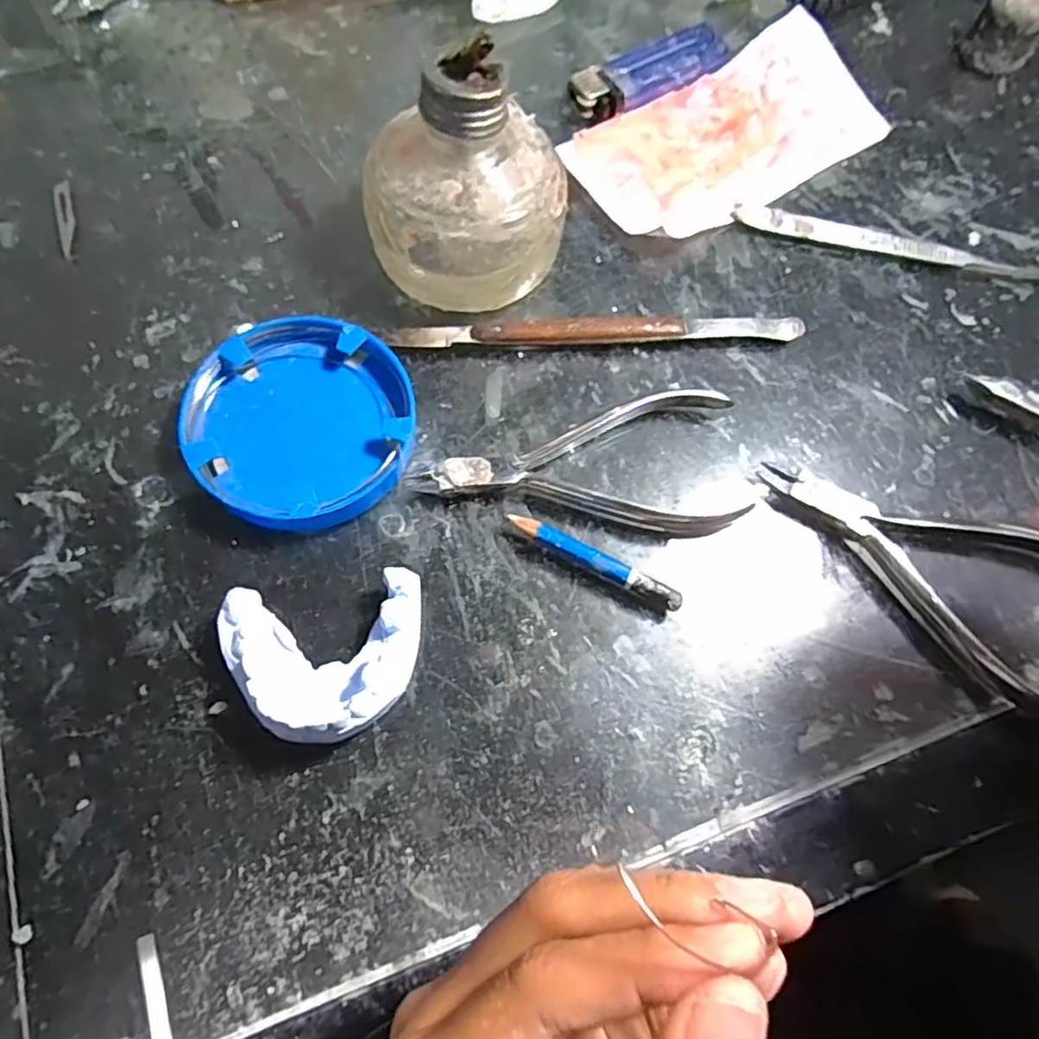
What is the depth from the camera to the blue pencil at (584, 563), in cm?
22.5
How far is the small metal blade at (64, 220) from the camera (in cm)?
26.7
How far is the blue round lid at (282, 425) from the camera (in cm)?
23.4
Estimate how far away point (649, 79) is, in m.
0.296
